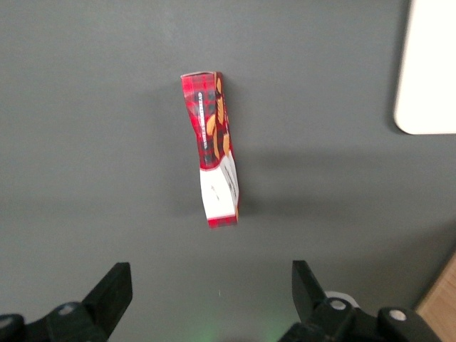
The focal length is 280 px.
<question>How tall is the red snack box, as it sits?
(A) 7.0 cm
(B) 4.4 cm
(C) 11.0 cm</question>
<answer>C</answer>
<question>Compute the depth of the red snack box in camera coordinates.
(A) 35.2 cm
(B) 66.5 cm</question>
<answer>A</answer>
